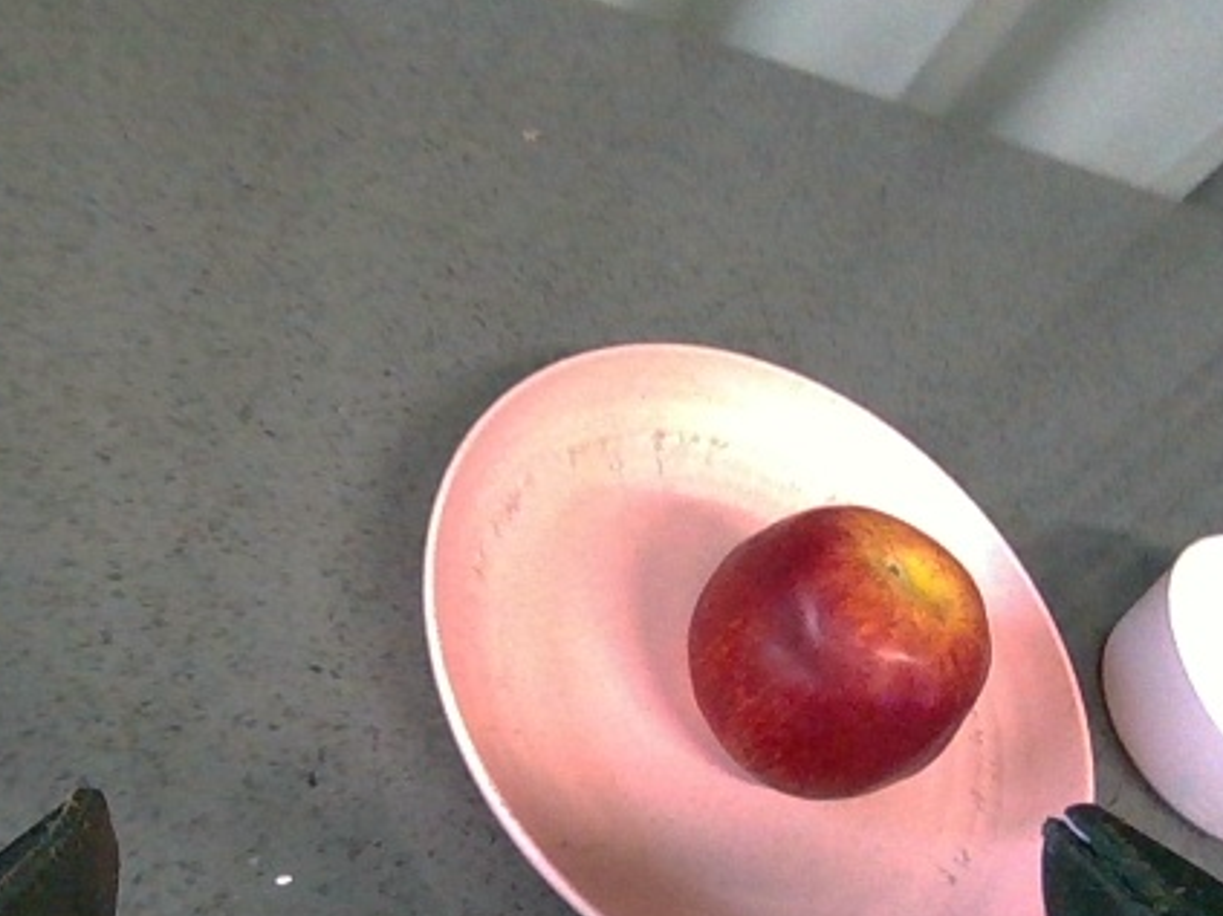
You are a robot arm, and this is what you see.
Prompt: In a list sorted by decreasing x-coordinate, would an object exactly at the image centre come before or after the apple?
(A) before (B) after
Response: (B)

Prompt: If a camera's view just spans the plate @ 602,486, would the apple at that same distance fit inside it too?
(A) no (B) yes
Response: (B)

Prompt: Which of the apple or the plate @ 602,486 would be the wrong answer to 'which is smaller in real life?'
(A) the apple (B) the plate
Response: (B)

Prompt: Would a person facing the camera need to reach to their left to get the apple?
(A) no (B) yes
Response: (B)

